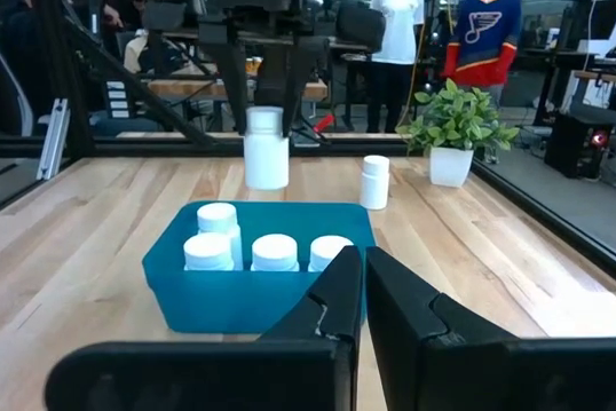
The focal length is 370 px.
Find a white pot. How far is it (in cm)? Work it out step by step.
Position in the image: (449, 159)
Edge pixels: (429, 165), (468, 169)
Span in the image = sqrt((468 - 429)**2 + (169 - 165)**2) = 39 px
Real span ~ 6.2 cm
Depth = focal length * real span / span in the image = 370 * 6.2 / 39 = 58.8 cm
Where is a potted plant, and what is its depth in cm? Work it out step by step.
Position in the image: (457, 126)
Edge pixels: (424, 151), (490, 100)
Span in the image = sqrt((490 - 424)**2 + (151 - 100)**2) = 83 px
Real span ~ 12.8 cm
Depth = focal length * real span / span in the image = 370 * 12.8 / 83 = 57.1 cm
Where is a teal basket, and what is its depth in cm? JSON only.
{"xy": [213, 301], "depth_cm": 28.4}
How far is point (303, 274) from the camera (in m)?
0.277
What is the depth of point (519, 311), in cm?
34.7
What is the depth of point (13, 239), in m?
0.425
